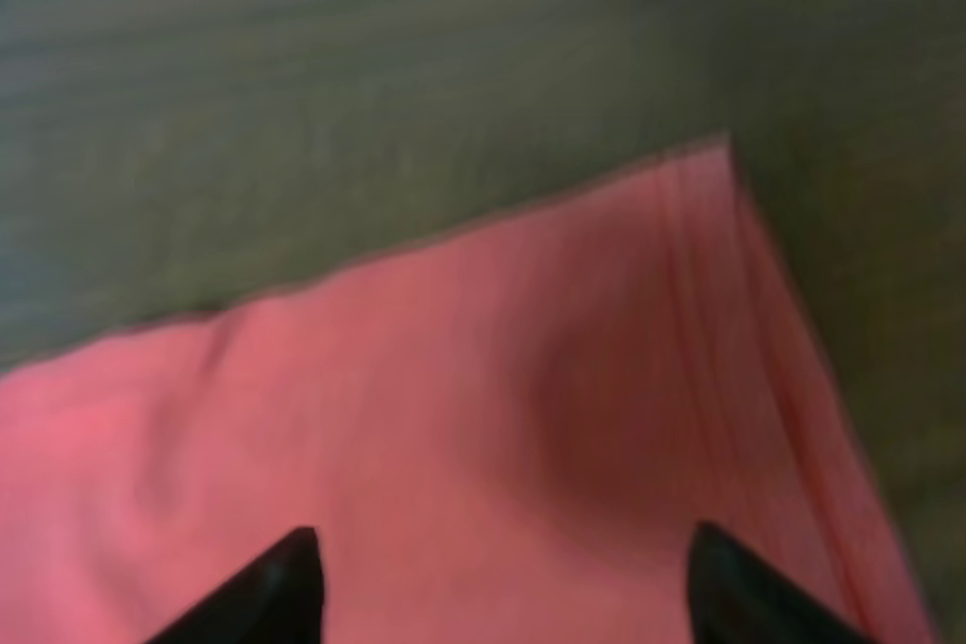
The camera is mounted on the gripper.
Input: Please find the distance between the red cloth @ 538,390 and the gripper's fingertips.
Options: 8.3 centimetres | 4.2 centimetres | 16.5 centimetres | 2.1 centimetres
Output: 8.3 centimetres
